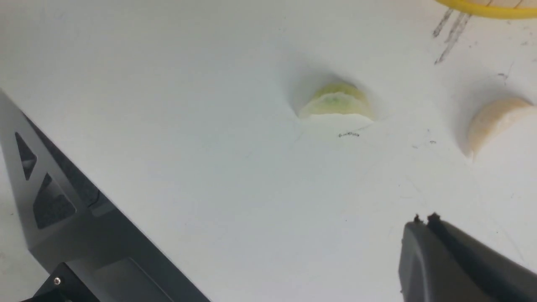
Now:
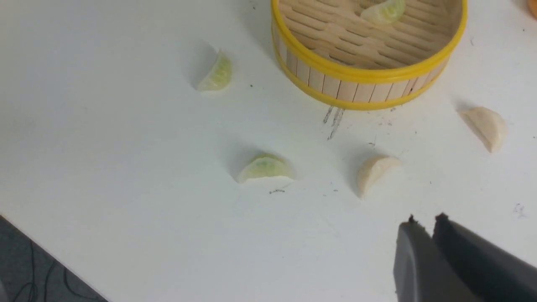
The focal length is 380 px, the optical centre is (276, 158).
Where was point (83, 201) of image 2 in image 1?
[120, 121]
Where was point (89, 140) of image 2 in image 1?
[122, 42]
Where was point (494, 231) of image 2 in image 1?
out of view
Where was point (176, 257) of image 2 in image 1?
[221, 202]
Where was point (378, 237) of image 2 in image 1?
[483, 215]
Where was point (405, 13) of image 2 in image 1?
out of view
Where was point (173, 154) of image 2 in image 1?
[221, 71]
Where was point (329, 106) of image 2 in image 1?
[447, 9]
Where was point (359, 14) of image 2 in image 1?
out of view
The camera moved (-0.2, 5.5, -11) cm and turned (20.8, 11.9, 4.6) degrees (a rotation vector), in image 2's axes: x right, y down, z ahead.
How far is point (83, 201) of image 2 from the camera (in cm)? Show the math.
Match in image 1: (120, 121)
Lens distortion: small
With the camera's turn undone = (120, 121) rotated by (-20.8, -11.9, -4.6) degrees = (11, 285)
Disparity in y = 285 − 201 = 84 px
Pixels from centre = 285 − 158 = 127 px
Depth = (focal length × move down − pixels from centre × move ahead) ÷ disparity = (380 × 5.5 − 127 × (-11)) ÷ 84 = (2090 − (-1397)) ÷ 84 = 3487 ÷ 84 = 41.5 cm
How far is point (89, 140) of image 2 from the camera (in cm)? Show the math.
Match in image 1: (122, 42)
Lens distortion: small
With the camera's turn undone = (122, 42) rotated by (-20.8, -11.9, -4.6) degrees = (24, 196)
Disparity in x = 24 − 89 = -65 px
Pixels from centre = 24 − 276 = -252 px
Depth = (focal length × move right − pixels from centre × move ahead) ÷ disparity = (380 × (-0.2) − (-252) × (-11)) ÷ (-65) = (-76 − 2772) ÷ (-65) = -2848 ÷ (-65) = 43.8 cm
